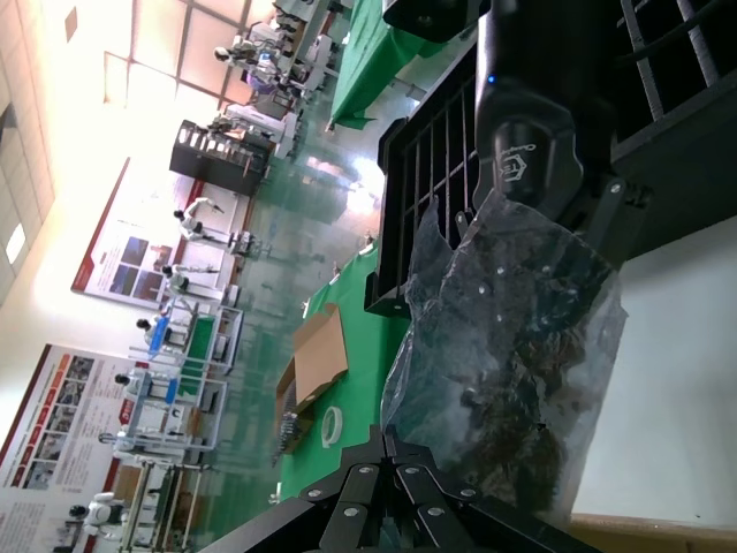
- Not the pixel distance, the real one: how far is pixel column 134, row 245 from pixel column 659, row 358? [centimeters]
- around 819 cm
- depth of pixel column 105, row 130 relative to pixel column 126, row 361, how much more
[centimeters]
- around 113 cm
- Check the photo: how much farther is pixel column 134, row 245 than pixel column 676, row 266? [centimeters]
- around 704 cm
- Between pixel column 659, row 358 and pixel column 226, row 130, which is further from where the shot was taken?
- pixel column 226, row 130
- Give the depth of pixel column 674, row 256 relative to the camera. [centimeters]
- around 44 cm
